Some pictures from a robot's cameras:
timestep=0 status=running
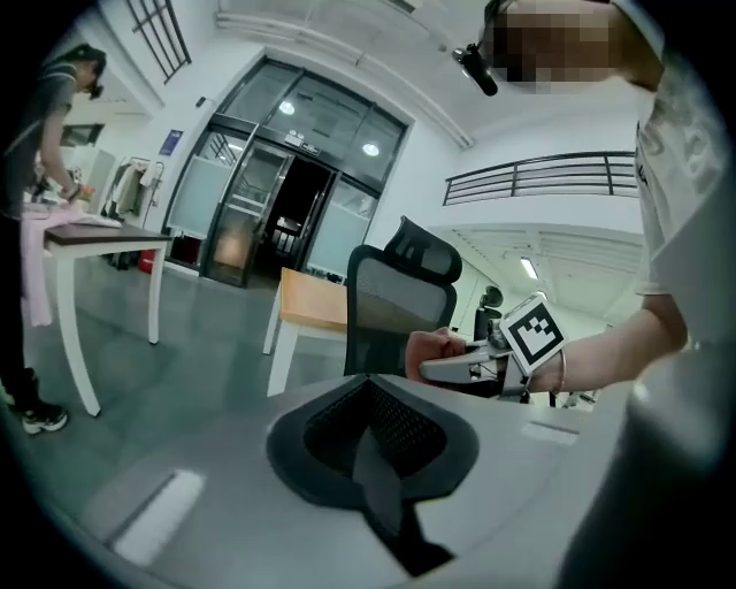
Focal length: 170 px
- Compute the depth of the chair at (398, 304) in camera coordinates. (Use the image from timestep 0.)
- 54.7 centimeters
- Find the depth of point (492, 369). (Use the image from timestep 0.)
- 17.3 centimeters
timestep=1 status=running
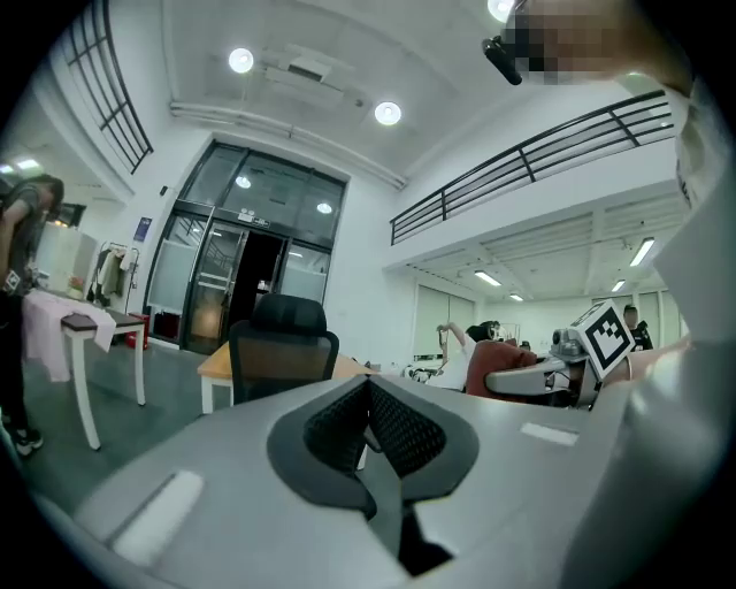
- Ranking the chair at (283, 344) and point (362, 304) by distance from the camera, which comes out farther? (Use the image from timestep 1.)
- Point (362, 304)
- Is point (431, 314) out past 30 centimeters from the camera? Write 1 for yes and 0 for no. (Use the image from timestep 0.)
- 1
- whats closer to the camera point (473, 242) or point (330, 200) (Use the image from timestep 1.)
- Point (473, 242)
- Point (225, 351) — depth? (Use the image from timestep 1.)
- 87.2 centimeters
